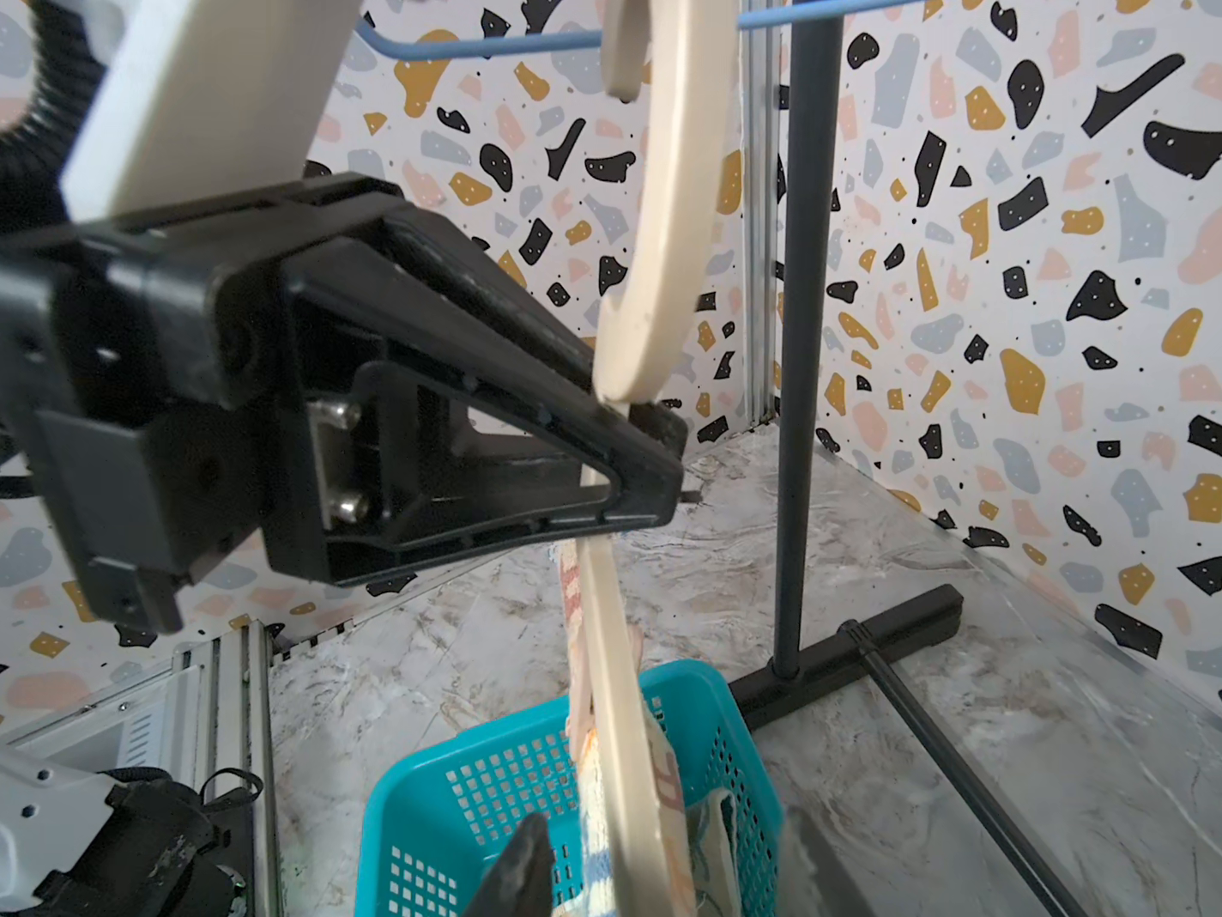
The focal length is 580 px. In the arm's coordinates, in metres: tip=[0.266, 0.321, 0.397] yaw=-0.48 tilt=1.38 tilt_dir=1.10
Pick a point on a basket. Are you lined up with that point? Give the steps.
Basket: pixel (451, 799)
Going straight down, the gripper lands at: (670, 849)
Offset right in the image ≈ -0.188 m
Offset up in the image ≈ 0.175 m
Image right, in the arm's axes = (cos(yaw), sin(yaw)) = (cos(-0.48), sin(-0.48)) = (0.887, -0.462)
Image up, in the arm's axes = (-sin(yaw), cos(yaw)) = (0.462, 0.887)
Move = offset right × image right + offset up × image up = -0.188 × (0.887, -0.462) + 0.175 × (0.462, 0.887) = (-0.086, 0.242) m
Goal = tip + move = (0.266, 0.321) + (-0.086, 0.242) = (0.180, 0.563) m
Distance to move = √((-0.086)² + 0.242²) = 0.257 m
Lined up (within 0.02 m)? 0.257 ≥ 0.02, so no
